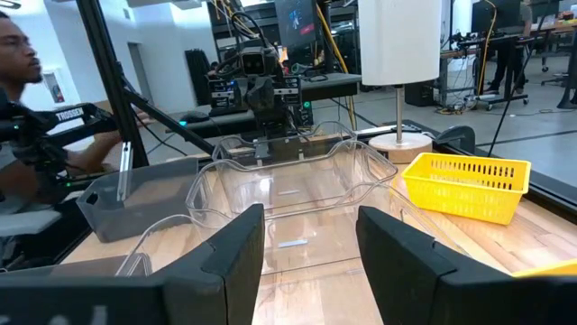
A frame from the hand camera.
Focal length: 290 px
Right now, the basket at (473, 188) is 14 inches from the gripper tips.
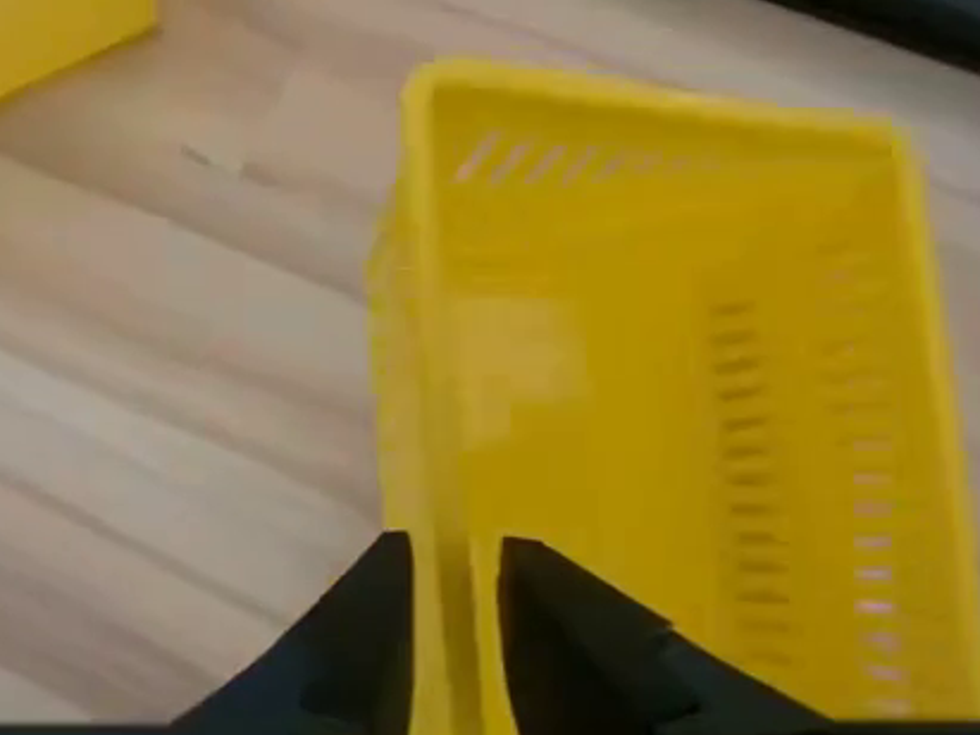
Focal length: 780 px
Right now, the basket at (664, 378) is 4 inches from the gripper tips.
